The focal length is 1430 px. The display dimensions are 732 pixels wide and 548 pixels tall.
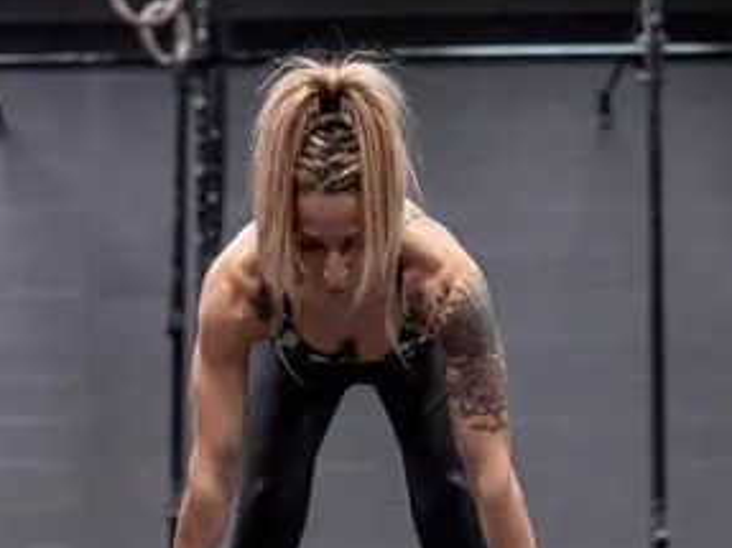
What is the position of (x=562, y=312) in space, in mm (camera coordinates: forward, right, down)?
(4857, 666, 131)

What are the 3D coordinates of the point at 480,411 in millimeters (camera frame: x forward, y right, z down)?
(1843, 149, 179)

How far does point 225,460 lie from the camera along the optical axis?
187 cm

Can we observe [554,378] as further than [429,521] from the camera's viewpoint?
Yes

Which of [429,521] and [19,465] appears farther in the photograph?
[19,465]

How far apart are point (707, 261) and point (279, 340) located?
3.18m

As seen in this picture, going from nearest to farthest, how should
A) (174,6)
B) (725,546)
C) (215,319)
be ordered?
1. (215,319)
2. (174,6)
3. (725,546)

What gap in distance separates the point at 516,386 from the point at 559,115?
3.09 ft

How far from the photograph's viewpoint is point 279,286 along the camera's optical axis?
1.84 metres

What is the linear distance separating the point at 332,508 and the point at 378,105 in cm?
315

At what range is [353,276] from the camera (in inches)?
71.1

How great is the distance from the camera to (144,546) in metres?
4.80

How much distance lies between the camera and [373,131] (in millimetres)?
1768

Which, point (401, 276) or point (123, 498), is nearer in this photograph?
point (401, 276)

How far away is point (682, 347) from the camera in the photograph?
4816 mm

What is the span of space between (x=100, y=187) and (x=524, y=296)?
4.98ft

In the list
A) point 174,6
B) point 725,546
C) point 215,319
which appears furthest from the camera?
point 725,546

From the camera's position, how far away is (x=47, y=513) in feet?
15.9

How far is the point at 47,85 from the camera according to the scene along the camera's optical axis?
503 cm

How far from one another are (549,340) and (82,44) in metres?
1.94

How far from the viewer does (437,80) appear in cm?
500

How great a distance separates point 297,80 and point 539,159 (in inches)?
125

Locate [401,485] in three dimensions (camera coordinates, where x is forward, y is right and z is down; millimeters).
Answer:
(4763, 120, 712)
